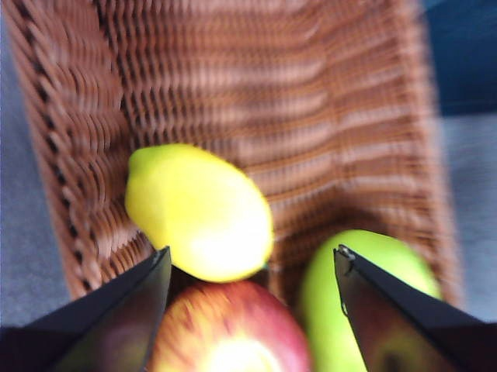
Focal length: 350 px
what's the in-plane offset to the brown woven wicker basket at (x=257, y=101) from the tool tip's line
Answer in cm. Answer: 0.1 centimeters to the right and 4.4 centimeters up
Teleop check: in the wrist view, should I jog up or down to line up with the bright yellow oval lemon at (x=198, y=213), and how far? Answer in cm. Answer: 0.4 centimeters up
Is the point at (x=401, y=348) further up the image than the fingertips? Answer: no
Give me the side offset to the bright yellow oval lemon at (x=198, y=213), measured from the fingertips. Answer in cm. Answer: 2.6 centimeters to the left
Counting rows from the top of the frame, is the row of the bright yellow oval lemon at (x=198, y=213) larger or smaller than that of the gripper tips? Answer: smaller
